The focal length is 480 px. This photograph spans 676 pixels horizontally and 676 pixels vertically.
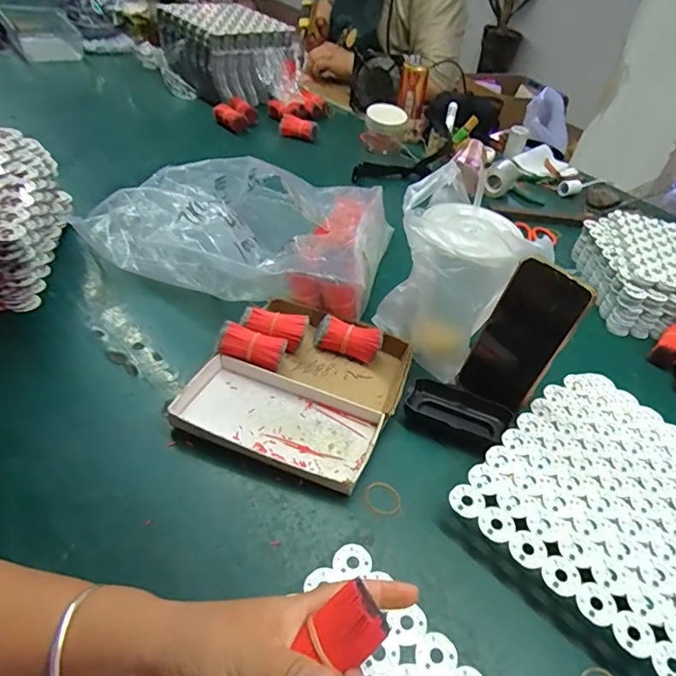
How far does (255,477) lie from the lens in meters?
0.437

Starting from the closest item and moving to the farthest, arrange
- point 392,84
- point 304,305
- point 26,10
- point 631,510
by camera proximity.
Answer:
point 631,510
point 304,305
point 392,84
point 26,10

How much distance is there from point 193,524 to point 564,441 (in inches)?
13.91

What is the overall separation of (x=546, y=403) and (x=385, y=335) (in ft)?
0.630

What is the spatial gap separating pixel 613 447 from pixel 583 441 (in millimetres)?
31

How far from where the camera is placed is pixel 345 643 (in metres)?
0.228

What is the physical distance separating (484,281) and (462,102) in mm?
709

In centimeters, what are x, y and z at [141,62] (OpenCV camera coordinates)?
(-44.6, -63.0, 120.1)

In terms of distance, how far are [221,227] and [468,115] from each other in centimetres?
63.0

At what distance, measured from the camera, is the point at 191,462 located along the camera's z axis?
17.52 inches

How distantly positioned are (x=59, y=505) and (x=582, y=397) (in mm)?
510

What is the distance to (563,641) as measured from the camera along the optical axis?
0.350 m

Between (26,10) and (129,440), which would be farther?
(26,10)

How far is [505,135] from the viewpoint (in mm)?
1050

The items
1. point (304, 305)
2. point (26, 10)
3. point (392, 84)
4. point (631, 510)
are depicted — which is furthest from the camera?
point (26, 10)

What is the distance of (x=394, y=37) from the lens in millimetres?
1230

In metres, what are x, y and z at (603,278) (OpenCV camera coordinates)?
(0.393, -0.087, 0.685)

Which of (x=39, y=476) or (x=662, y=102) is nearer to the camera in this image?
(x=39, y=476)

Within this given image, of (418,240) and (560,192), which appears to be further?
(560,192)

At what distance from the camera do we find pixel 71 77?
117.7cm

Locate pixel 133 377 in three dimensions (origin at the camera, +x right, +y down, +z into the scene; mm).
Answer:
(-209, 43, 512)

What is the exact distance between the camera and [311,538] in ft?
1.295

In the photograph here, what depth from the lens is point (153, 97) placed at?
114.6 cm
